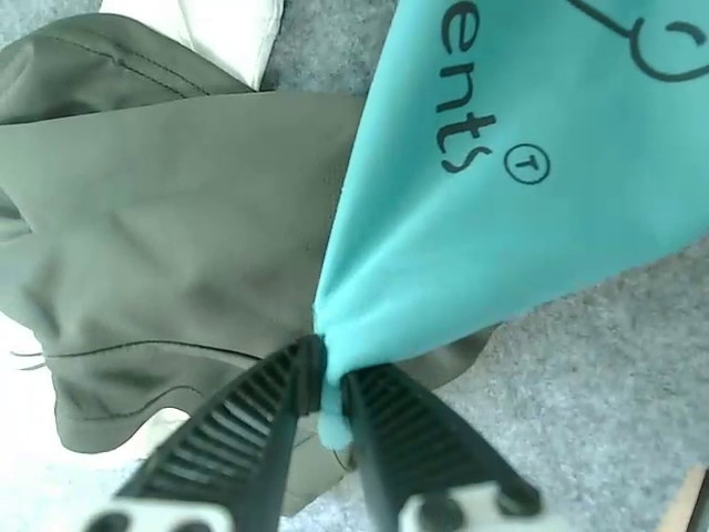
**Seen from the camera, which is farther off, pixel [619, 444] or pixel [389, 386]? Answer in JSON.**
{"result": "pixel [619, 444]"}

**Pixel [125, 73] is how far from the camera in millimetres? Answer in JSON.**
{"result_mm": 185}

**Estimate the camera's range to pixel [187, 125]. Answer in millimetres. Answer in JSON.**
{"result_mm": 173}

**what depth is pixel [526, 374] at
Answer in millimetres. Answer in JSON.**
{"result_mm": 192}

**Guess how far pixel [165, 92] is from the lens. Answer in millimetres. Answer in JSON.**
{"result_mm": 186}

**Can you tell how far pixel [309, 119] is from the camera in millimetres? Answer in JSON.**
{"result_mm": 166}

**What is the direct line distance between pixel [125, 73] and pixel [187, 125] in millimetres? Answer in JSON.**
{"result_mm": 36}

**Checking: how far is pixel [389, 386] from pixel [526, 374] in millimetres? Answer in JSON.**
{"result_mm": 101}

